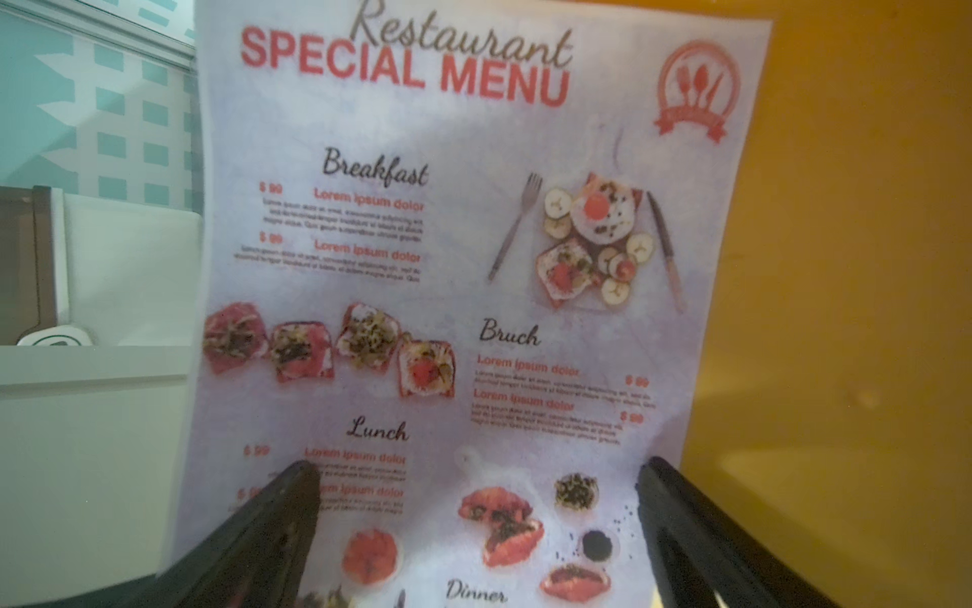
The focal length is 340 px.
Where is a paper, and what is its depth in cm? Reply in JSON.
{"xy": [471, 167], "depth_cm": 9.1}
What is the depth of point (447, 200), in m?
0.092
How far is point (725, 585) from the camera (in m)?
0.065
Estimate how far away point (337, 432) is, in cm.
9.8
